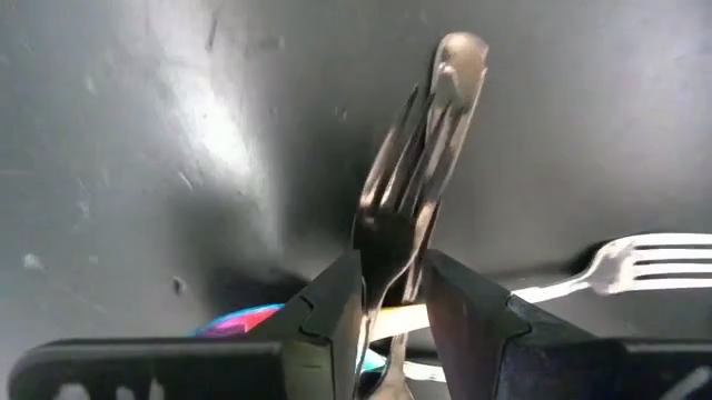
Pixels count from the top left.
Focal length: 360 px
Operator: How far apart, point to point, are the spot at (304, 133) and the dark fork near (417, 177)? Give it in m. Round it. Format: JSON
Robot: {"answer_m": 0.04}
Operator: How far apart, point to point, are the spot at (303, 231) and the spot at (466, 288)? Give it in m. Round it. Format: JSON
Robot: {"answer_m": 0.06}
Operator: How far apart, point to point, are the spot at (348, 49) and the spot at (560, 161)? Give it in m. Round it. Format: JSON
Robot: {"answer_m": 0.08}
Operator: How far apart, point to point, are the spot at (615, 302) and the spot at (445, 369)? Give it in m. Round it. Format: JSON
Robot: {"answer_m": 0.08}
